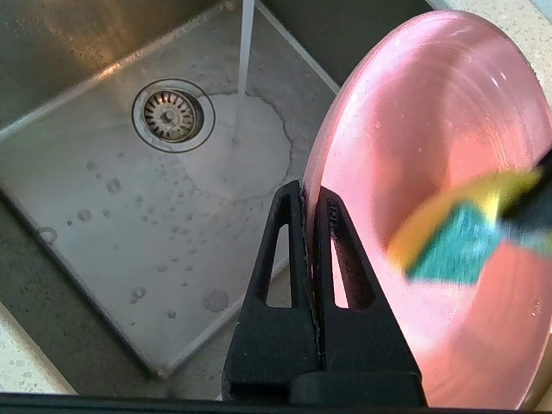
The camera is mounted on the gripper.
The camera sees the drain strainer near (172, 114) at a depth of 54.5 centimetres.
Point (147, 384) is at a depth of 40.4 centimetres.
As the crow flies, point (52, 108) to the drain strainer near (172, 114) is 16.1 centimetres.
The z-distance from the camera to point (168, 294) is 47.6 centimetres.
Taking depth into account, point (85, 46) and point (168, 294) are 33.4 centimetres apart.
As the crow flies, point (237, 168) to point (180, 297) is 19.5 centimetres.
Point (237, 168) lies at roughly 54.4 centimetres from the camera.
